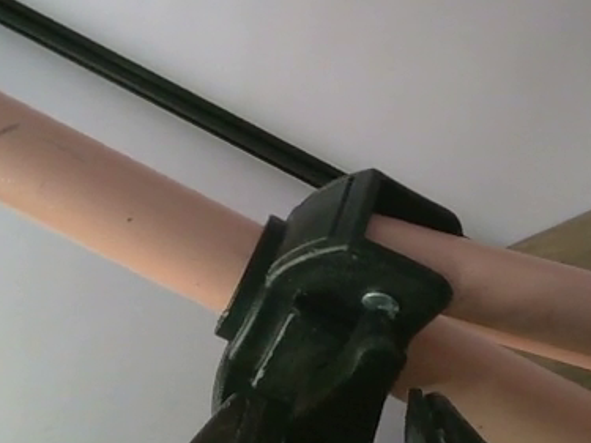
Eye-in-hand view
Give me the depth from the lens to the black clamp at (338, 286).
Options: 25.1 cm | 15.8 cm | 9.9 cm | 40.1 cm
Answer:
9.9 cm
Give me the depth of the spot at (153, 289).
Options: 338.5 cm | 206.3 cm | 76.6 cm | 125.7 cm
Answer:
76.6 cm
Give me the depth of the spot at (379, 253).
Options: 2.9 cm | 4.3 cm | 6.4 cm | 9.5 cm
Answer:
9.5 cm
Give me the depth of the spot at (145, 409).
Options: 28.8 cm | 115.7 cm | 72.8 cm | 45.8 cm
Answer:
72.8 cm
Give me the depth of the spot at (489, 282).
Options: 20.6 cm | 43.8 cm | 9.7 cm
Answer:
9.7 cm
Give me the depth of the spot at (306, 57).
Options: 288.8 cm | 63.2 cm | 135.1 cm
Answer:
63.2 cm
